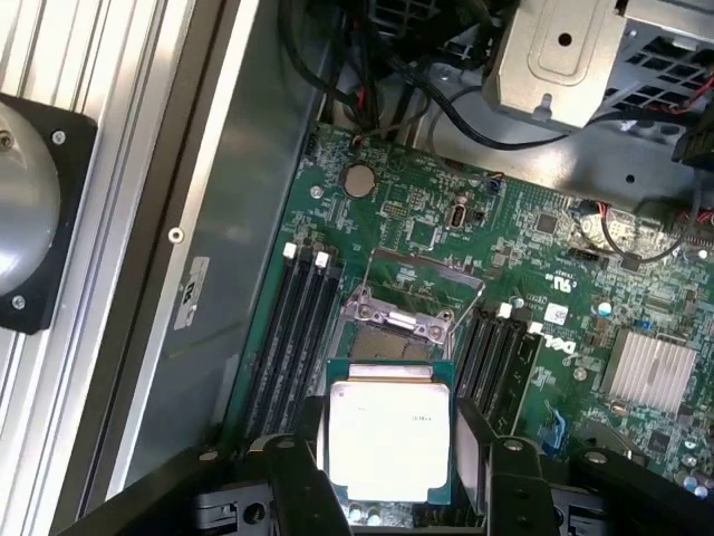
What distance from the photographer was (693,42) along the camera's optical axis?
7.91 inches

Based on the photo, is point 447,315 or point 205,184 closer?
point 205,184

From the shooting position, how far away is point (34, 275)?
0.309 metres

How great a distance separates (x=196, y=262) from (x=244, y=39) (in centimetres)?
8.5

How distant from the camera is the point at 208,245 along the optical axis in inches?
7.14

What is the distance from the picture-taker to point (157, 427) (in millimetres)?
174

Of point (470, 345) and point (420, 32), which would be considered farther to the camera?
point (470, 345)

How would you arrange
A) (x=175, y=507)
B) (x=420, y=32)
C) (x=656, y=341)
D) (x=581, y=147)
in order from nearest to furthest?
1. (x=175, y=507)
2. (x=420, y=32)
3. (x=656, y=341)
4. (x=581, y=147)

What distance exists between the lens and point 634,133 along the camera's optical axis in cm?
29.0

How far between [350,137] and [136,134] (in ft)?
0.515

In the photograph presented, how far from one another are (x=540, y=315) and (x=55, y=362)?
346 mm

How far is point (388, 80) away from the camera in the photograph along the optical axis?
29.9 cm

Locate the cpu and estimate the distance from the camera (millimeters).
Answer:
(388, 439), 137 millimeters

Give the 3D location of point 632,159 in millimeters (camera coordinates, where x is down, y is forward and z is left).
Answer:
(-76, 290, -184)

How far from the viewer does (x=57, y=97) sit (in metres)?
0.314

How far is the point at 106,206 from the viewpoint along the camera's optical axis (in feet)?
1.033

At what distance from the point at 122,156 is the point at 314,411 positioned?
27.1 cm

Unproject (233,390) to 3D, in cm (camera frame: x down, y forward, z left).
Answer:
(7.8, 29.3, 8.2)

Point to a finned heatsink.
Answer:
(650, 367)
